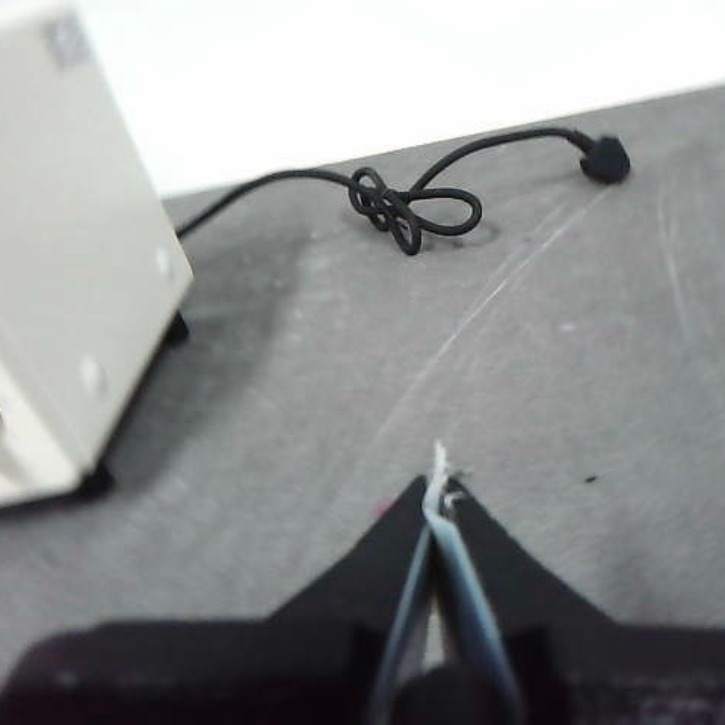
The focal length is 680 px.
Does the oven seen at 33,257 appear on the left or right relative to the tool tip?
left

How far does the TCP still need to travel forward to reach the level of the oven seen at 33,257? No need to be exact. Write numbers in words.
nineteen centimetres

